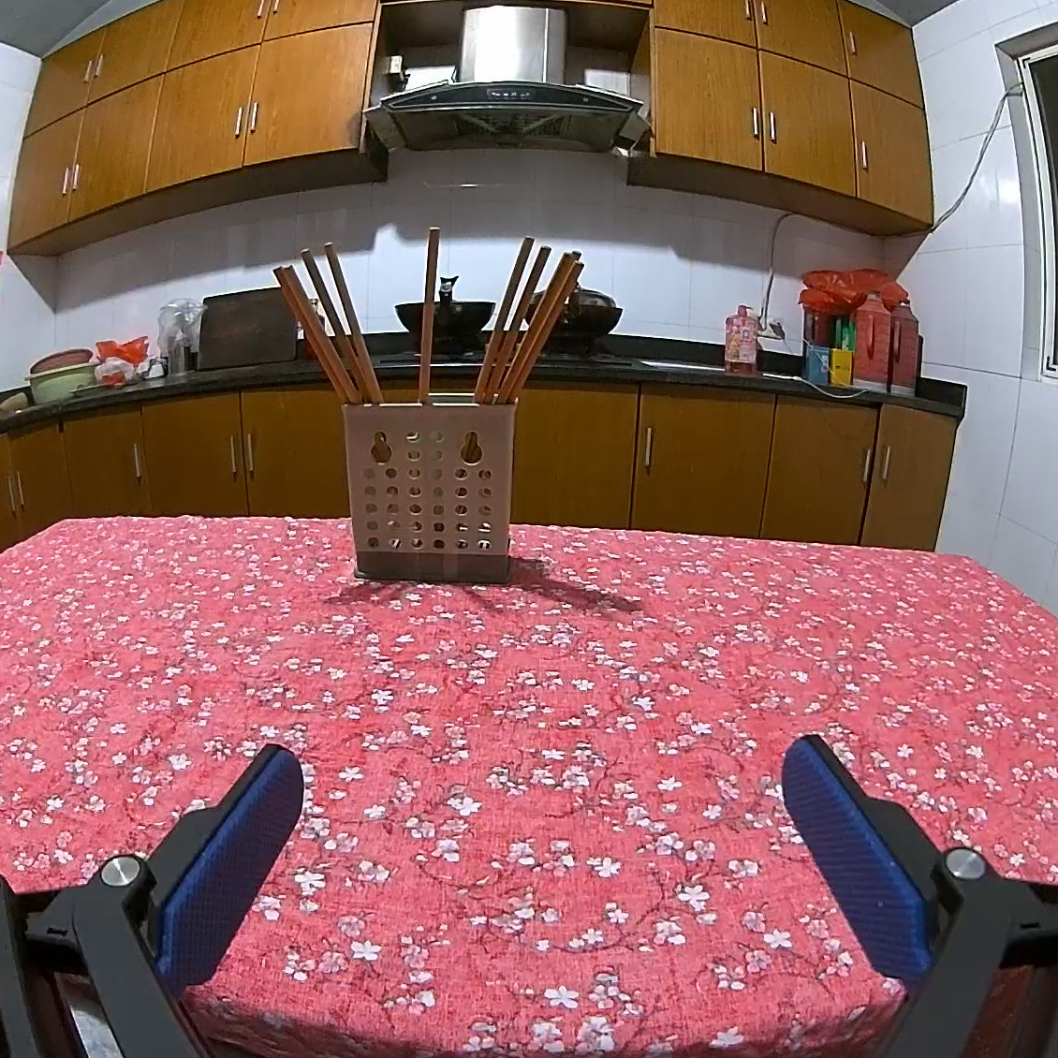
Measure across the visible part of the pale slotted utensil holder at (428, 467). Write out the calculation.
Actual size: about 12.8 cm
Opposite edges: (348, 485), (510, 489)
Size in the image = sqrt((510 - 348)^2 + (489 - 485)^2) = 162 px
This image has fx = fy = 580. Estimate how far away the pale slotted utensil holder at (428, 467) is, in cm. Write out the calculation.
Distance from the camera = focal length * actual size / size in the image = 580 * 12.8 / 162 = 45.8 cm
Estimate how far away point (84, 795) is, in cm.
20.1
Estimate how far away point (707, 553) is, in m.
0.56
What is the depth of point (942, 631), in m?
0.41
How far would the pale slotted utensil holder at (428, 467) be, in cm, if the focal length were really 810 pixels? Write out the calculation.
Distance from the camera = focal length * actual size / size in the image = 810 * 12.8 / 162 = 64.0 cm
